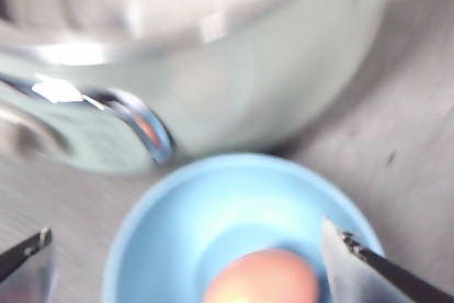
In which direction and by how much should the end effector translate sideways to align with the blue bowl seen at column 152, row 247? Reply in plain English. Approximately 1.9 centimeters left.
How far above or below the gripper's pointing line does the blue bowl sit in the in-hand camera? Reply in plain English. Roughly 6.0 centimeters down.
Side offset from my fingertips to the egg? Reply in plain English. For the egg: 3.1 centimeters right.
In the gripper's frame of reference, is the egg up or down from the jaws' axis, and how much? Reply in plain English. Just 7.2 centimeters down.
